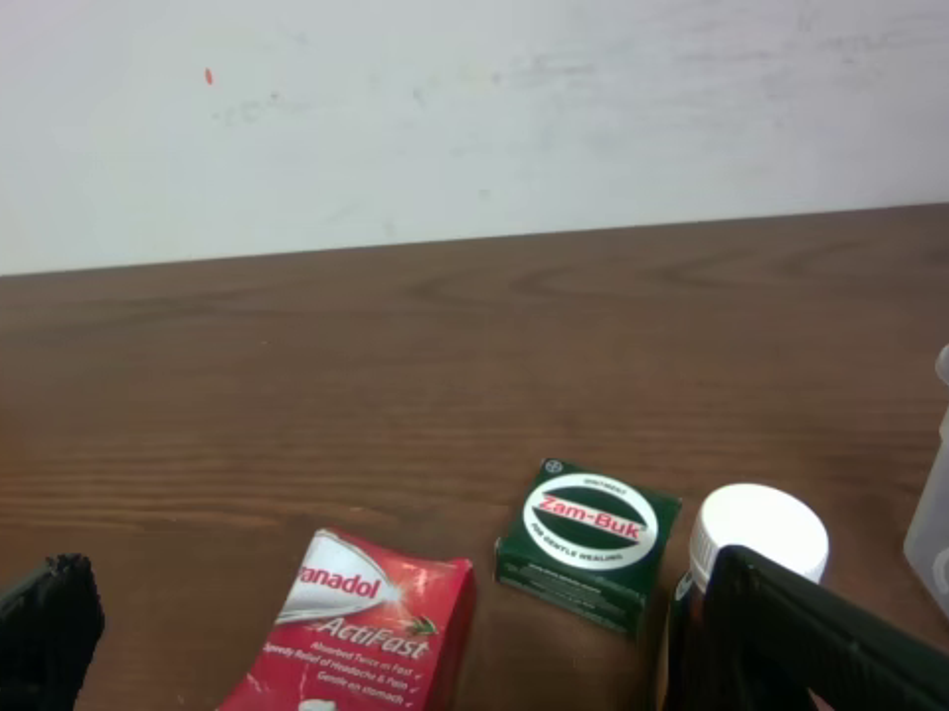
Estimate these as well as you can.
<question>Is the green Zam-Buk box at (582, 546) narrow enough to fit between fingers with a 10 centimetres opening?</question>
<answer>Yes.</answer>
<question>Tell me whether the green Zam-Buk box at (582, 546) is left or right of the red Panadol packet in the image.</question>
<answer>Right.</answer>
